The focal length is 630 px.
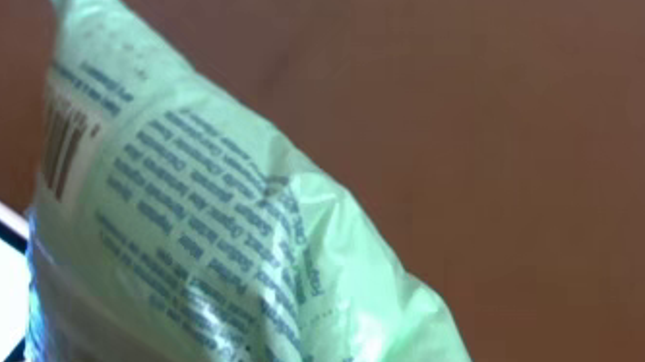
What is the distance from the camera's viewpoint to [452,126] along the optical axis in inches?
11.61

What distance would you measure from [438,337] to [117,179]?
0.163 feet

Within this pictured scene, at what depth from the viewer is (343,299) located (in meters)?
0.081

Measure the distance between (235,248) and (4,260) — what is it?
214 millimetres

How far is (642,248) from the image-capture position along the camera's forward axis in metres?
0.317

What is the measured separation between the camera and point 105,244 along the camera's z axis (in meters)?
0.089

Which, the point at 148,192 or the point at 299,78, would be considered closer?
the point at 148,192

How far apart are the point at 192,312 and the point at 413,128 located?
0.749ft

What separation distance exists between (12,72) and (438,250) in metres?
0.230

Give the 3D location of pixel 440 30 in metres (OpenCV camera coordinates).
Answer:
(0.050, -0.063, 0.271)

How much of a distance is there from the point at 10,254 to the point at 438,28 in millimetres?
202

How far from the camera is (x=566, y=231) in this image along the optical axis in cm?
31.7

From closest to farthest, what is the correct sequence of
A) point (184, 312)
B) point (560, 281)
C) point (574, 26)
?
point (184, 312), point (574, 26), point (560, 281)

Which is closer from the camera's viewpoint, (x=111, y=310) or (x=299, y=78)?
(x=111, y=310)

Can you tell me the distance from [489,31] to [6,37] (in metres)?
0.218

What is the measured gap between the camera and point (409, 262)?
34.2 cm

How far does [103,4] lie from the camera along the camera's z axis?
0.350 ft

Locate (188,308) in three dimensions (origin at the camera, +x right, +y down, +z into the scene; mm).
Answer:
(-18, 17, 82)

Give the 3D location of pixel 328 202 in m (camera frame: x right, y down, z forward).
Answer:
(0.001, 0.003, 0.089)

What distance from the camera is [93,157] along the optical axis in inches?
3.59

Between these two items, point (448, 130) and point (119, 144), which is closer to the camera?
point (119, 144)

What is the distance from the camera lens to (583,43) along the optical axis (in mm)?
265

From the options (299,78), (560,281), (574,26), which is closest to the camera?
(574,26)
